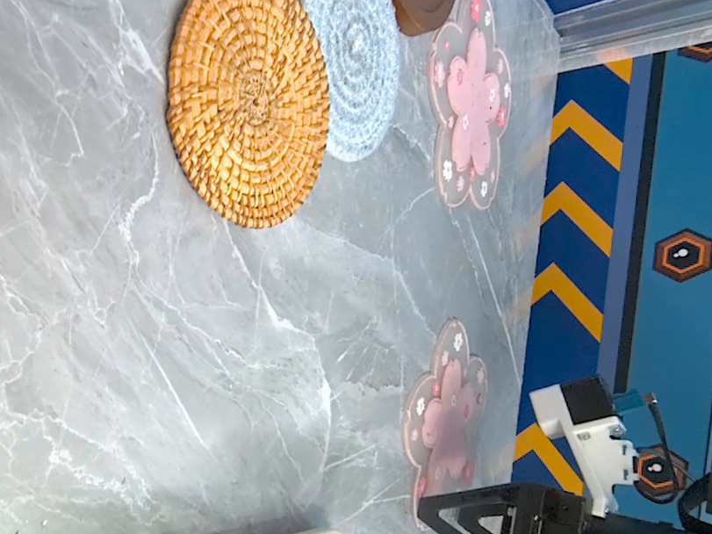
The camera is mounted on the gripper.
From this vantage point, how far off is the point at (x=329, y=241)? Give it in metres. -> 0.363
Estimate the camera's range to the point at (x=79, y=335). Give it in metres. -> 0.206
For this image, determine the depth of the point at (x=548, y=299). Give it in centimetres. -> 76.8
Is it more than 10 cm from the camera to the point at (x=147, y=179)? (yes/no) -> yes
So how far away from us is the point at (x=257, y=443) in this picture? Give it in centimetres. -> 30.6
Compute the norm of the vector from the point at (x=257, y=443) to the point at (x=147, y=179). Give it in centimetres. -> 14.3
